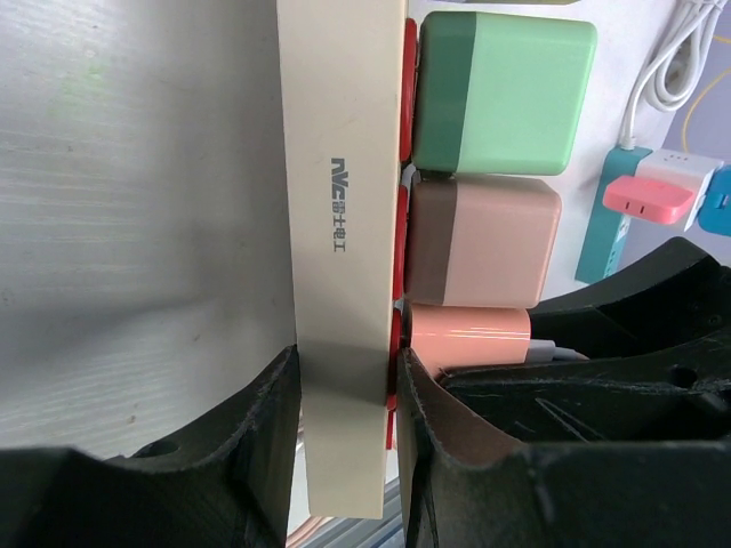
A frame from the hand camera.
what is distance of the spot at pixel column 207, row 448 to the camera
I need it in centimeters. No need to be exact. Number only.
7
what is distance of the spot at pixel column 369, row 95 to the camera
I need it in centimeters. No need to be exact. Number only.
11
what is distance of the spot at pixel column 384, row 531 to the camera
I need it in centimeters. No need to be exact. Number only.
38
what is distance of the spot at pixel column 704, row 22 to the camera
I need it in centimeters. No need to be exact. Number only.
42
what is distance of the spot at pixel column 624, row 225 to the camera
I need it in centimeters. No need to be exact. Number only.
48
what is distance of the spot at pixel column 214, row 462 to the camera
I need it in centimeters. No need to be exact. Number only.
6
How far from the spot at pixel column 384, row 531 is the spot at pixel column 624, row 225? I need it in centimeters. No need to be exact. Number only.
40
